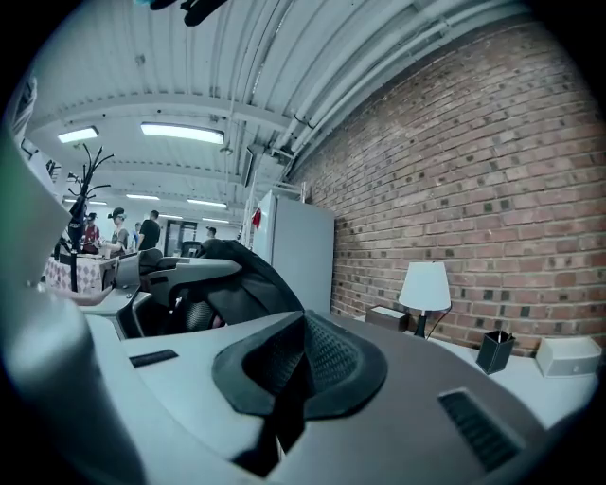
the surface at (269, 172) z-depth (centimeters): 234.4
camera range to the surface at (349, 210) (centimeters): 108.2
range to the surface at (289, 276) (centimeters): 91.4
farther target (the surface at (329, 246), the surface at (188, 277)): surface at (329, 246)
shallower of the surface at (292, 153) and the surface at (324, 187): surface at (324, 187)
